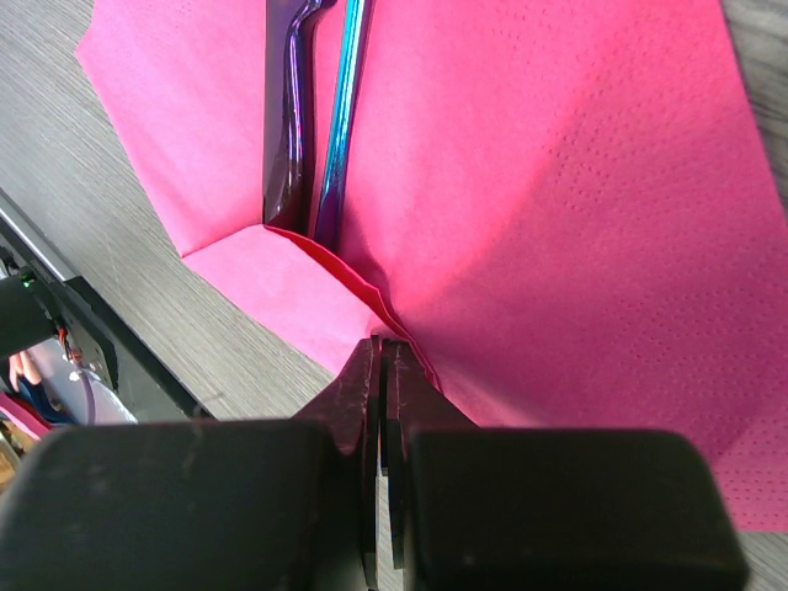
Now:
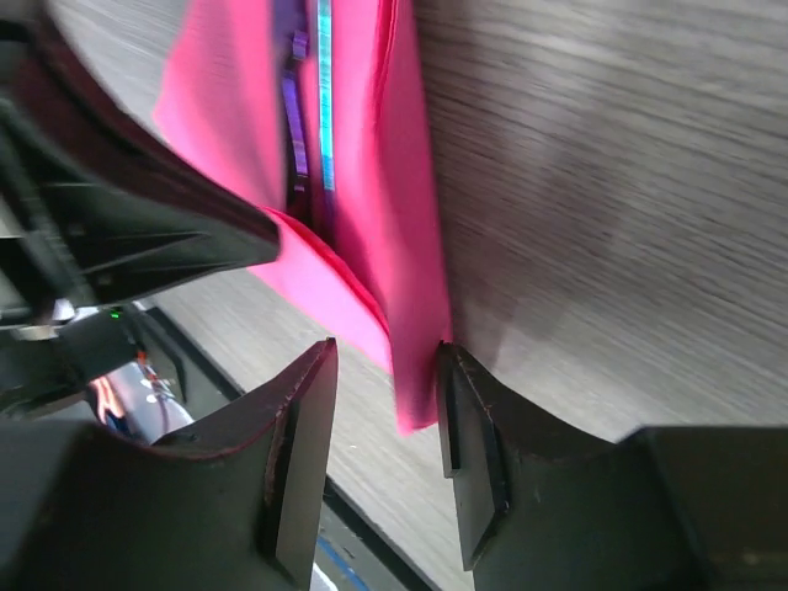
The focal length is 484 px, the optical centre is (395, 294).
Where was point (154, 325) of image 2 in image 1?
[77, 299]
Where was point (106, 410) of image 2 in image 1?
[19, 376]
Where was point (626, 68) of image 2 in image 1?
out of view
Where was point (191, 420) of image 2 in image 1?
[122, 406]
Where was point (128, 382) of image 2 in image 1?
[46, 349]
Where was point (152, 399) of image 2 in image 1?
[74, 377]
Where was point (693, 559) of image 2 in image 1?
on the gripper
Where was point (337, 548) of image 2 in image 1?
hidden
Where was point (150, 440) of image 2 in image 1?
[73, 411]
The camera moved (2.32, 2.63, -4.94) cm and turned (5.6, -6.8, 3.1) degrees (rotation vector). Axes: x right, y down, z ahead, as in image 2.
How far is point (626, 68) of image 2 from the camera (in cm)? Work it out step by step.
Same point in image 1: out of view, so can't triangulate
Depth by eye ≈ 10.5 cm
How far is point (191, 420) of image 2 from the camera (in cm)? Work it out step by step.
Same point in image 1: (122, 406)
Lens distortion: small
Corrected for the turn = (122, 406) rotated by (-5.6, 6.8, -3.1) degrees = (194, 462)
Shift in y = 462 - 420 = 42 px
Pixels from centre = 462 - 294 = 168 px
Depth = (focal length × move down - pixels from centre × move ahead) / shift = (484 × 2.63 - 168 × (-4.94)) / 42 = (1272.92 - (-829.92)) / 42 = 2102.84 / 42 = 50.1 cm
